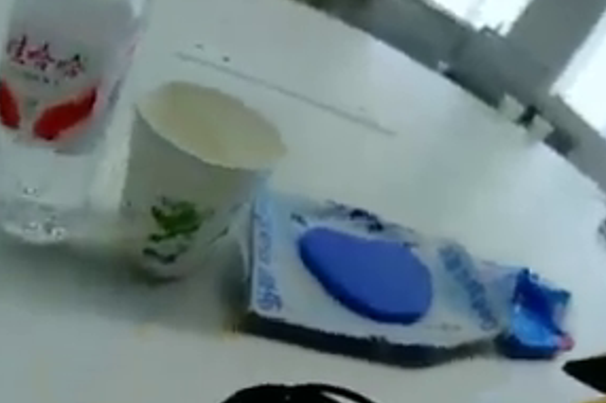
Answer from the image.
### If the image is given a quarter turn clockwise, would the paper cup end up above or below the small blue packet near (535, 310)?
Above

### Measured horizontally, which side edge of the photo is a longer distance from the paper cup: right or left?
Right

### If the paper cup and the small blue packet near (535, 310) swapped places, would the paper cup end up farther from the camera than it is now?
Yes

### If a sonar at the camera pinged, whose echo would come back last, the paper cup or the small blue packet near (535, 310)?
The small blue packet

